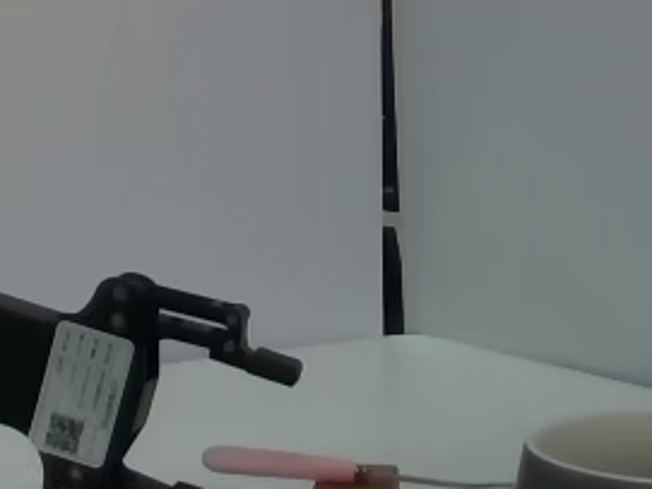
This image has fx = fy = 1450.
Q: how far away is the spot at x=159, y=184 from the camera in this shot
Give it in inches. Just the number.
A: 36.8
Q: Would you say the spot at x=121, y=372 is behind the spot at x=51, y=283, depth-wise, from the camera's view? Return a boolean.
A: false
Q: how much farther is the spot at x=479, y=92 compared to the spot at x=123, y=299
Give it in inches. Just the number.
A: 16.4
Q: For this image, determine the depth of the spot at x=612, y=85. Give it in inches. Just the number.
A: 32.9
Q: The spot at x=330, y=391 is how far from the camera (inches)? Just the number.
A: 33.6
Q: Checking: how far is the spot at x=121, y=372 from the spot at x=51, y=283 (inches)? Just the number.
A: 15.8
